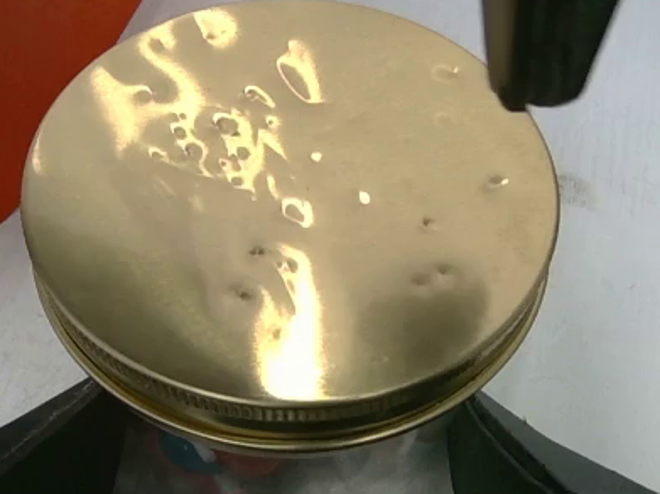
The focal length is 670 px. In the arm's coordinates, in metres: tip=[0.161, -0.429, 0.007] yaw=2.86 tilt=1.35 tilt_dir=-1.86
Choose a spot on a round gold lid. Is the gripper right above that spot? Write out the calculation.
Round gold lid: at (287, 206)
Going straight down, the gripper lands at: (283, 399)
Gap right in the image ≈ 0.001 m
Gap up in the image ≈ 0.007 m
Image right, in the arm's axes = (cos(yaw), sin(yaw)) = (cos(2.86), sin(2.86)) = (-0.961, 0.278)
Image up, in the arm's axes = (-sin(yaw), cos(yaw)) = (-0.278, -0.961)
Move = gap right × image right + gap up × image up = 0.001 × (-0.961, 0.278) + 0.007 × (-0.278, -0.961) = (-0.003, -0.006) m
Goal = tip + move = (0.161, -0.429) + (-0.003, -0.006) = (0.158, -0.435) m
Distance to move = √((-0.003)² + (-0.006)²) = 0.007 m
Lined up (within 0.02 m)? 0.007 < 0.02, so yes
